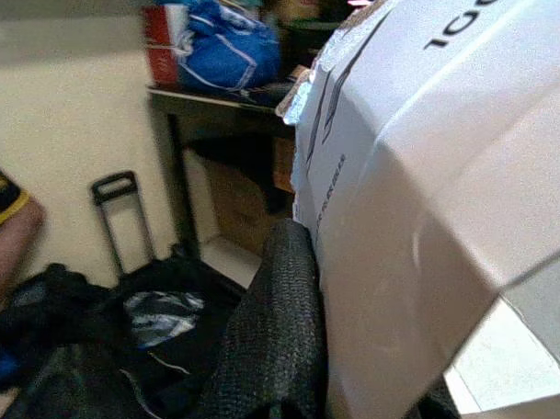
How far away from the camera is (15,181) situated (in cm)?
94.8

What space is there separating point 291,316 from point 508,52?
0.054m

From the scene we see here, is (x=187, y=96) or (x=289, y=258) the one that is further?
(x=187, y=96)

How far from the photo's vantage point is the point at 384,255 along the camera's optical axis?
64mm

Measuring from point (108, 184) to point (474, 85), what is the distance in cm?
115.4

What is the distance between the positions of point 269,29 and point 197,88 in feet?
0.845

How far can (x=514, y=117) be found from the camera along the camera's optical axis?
0.166ft

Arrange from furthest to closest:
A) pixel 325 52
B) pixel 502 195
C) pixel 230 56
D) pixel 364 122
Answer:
pixel 230 56 > pixel 325 52 > pixel 364 122 > pixel 502 195

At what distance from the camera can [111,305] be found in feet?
3.153

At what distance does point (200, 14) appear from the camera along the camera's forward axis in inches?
37.39

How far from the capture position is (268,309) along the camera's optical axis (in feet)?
0.209

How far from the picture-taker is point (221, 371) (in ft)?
0.201

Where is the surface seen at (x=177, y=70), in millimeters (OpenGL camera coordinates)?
(-288, 390, -1047)

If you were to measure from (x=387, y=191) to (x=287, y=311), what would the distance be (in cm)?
2.7

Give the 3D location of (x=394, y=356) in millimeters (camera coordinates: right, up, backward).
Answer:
(18, -23, -60)

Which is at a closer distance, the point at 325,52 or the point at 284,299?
the point at 284,299

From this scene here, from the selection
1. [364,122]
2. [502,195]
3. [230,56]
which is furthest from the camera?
[230,56]

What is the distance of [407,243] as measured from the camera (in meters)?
0.059

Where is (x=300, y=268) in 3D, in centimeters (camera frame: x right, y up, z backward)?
(0.4, -1.1, -7.2)

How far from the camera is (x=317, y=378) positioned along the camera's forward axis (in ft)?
0.201

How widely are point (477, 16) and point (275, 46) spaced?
1033 millimetres

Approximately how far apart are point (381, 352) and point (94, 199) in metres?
1.137

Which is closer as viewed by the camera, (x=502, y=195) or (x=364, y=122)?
(x=502, y=195)
